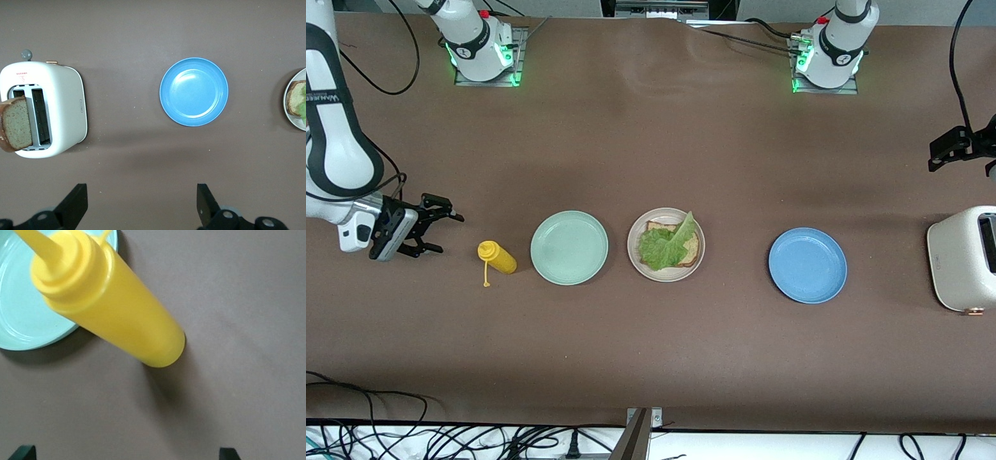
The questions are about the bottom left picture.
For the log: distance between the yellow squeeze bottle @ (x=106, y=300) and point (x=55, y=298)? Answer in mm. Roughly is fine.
26 mm

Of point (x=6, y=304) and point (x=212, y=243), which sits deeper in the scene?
point (x=6, y=304)

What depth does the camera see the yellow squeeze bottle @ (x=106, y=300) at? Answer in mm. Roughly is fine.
163 mm

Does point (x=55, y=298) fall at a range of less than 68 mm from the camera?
no

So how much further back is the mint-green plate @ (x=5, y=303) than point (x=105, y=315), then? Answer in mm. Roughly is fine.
196 mm

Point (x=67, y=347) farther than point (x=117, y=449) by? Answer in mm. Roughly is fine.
53 mm

